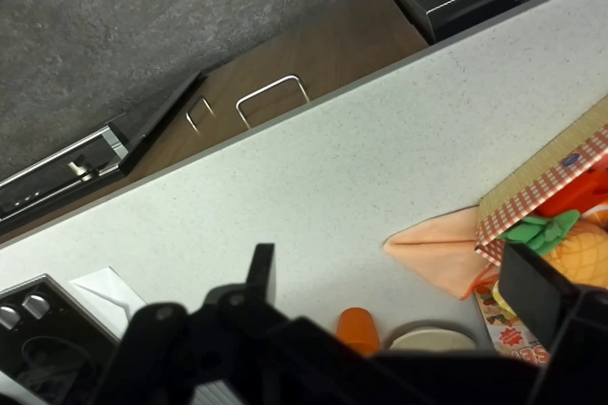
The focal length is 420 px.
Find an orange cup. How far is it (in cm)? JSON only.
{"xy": [356, 327], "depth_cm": 66.3}
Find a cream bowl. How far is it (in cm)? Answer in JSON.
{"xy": [433, 340], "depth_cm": 71.4}
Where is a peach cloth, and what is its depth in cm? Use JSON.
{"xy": [439, 244], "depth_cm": 60.7}
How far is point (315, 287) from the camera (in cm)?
68.7
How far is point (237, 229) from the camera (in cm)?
62.6
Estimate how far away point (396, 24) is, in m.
0.674
